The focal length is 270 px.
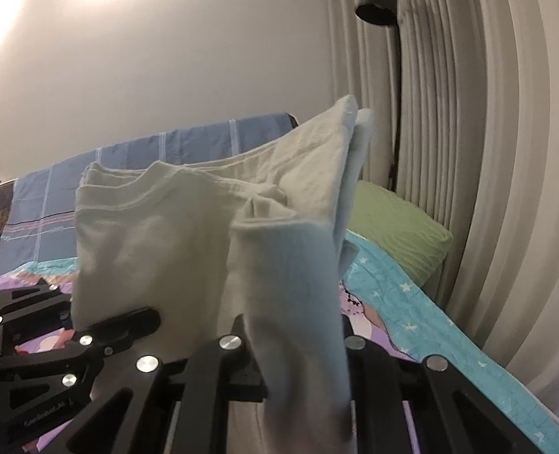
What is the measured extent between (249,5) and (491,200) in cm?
136.7

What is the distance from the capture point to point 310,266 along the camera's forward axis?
66 millimetres

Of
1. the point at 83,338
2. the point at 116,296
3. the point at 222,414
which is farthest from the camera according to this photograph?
the point at 116,296

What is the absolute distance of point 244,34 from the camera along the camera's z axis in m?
1.088

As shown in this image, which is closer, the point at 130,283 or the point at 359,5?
the point at 130,283

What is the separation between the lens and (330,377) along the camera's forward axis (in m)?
0.064

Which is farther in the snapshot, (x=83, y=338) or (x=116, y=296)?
(x=116, y=296)

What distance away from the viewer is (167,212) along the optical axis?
0.166 meters

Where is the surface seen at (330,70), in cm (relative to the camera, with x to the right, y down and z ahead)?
(26.2, -83.2, 124.7)

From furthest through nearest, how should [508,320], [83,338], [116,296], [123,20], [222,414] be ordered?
[123,20], [508,320], [116,296], [83,338], [222,414]

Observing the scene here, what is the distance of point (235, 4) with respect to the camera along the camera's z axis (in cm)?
101.1

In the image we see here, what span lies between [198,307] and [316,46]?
144.9 centimetres

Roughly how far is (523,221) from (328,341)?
2.433 ft

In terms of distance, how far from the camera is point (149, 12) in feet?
3.035

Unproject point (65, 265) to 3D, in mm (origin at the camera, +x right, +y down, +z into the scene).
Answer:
(-828, 151, 794)

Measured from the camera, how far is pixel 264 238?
67mm

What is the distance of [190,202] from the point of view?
17.1 centimetres

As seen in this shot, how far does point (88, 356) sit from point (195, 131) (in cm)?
110.5

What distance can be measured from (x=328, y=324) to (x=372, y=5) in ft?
2.783

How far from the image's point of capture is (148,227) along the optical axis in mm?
160

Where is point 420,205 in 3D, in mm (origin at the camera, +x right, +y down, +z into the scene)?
(469, -71, 816)

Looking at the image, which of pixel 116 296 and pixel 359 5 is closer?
pixel 116 296

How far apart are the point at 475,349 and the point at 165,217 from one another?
534 mm
